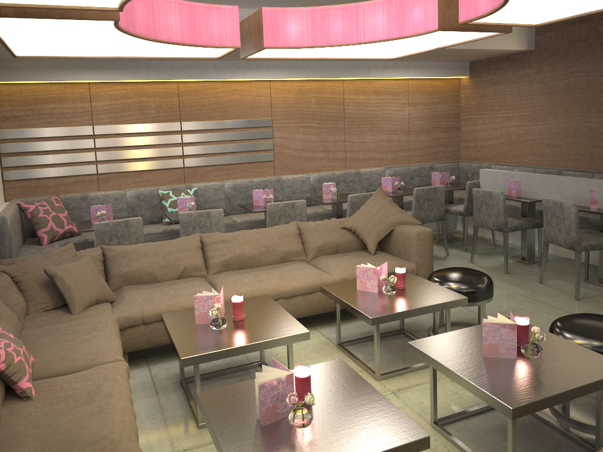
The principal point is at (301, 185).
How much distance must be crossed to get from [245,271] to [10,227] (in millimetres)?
1934

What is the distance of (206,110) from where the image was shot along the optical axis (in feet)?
19.3

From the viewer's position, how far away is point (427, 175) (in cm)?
691

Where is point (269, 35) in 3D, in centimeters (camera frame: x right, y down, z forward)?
(-18, -84, 291)

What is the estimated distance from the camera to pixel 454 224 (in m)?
6.81

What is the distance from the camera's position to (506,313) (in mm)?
3865

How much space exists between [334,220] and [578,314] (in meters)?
2.03

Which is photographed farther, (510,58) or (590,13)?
(510,58)

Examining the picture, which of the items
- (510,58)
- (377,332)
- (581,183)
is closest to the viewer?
(377,332)

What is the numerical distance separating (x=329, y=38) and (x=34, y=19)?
1.55 metres

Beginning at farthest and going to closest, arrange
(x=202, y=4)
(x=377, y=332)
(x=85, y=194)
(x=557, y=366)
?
(x=85, y=194), (x=377, y=332), (x=202, y=4), (x=557, y=366)

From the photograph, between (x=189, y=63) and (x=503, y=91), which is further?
(x=503, y=91)

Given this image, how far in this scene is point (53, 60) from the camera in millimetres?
5055

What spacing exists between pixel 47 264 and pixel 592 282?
4.25 m

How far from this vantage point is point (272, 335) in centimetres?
263

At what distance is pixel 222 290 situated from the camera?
115 inches

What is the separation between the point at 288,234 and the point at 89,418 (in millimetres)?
2291

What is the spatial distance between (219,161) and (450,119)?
3299 mm

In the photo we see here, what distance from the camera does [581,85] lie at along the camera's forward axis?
18.0 feet

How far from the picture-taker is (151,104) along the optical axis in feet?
18.5

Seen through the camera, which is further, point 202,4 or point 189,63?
point 189,63

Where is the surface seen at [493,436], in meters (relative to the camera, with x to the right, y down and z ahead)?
(0.88, 1.16, 2.40)

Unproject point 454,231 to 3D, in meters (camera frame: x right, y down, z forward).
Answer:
(1.97, 0.59, 6.68)
